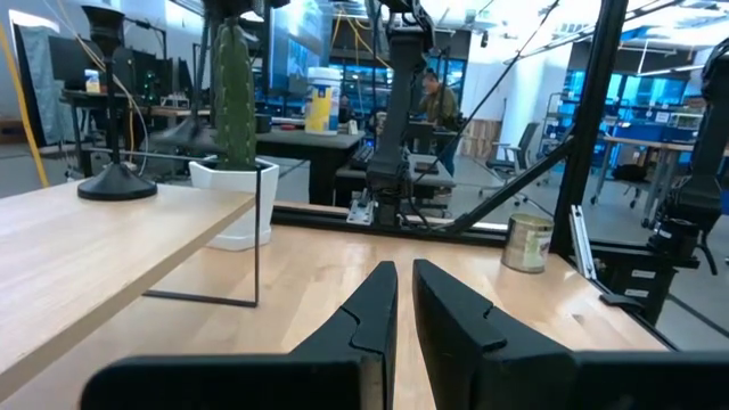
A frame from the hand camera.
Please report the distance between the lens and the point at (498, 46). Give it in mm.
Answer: Somewhere near 4599 mm.
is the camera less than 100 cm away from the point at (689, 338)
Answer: nope
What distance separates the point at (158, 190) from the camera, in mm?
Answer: 400 mm, roughly.
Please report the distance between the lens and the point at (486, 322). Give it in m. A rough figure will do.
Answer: It's 0.07 m away.
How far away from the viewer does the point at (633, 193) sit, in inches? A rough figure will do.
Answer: The depth is 178 in.
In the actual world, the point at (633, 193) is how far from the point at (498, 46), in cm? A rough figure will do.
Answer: Around 249 cm, point to point.
